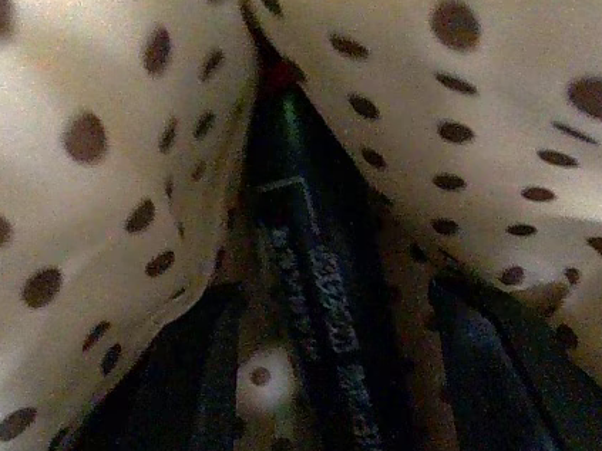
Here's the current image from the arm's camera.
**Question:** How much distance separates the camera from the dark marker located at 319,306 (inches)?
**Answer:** Approximately 3.8 inches.

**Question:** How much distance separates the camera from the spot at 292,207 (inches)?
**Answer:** Approximately 3.7 inches.

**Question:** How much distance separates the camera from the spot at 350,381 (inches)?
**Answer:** Approximately 3.7 inches.

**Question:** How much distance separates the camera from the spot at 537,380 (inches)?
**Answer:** Approximately 2.7 inches.

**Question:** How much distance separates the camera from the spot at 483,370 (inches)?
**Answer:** Approximately 3.2 inches.

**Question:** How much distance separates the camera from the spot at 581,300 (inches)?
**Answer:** Approximately 3.1 inches.

